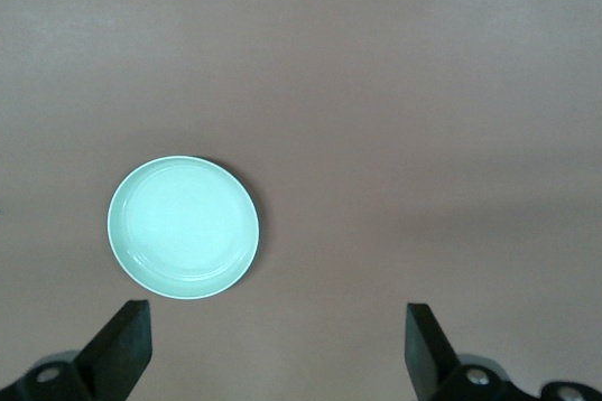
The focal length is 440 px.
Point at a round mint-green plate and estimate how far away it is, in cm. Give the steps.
Position in the image: (182, 223)
Edges: (108, 227), (258, 227)
Size in the image = 258 - 108 = 150 px
True size ≈ 19.7 cm
Depth = focal length × true size / size in the image = 440 × 19.7 / 150 = 57.8 cm
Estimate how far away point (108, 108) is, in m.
0.562
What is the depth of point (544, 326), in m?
0.634
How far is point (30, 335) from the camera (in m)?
0.620
